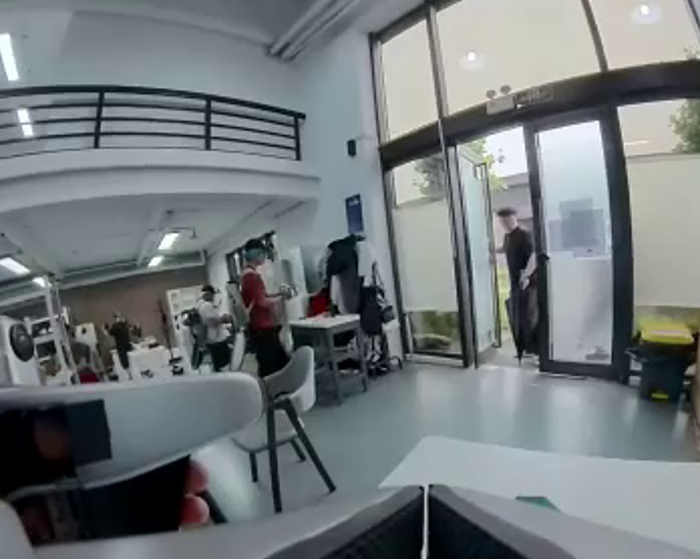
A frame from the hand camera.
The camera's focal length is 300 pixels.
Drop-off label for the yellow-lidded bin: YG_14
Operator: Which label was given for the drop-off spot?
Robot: The drop-off label is YG_14.
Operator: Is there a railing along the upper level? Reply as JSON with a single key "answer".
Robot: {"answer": "yes"}
Operator: depth of the table @ (638, 493)
Robot: approx. 0.26m
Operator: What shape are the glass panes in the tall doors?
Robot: Tall rectangles
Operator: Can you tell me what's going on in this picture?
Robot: It shows a large indoor workspace with a balcony above, a few people standing around, tables and a chair, and someone in dark clothes at an open glass door.
Operator: Of the two, pixel (182, 157) and pixel (564, 141), which is closest to the camera?
Robot: pixel (564, 141)
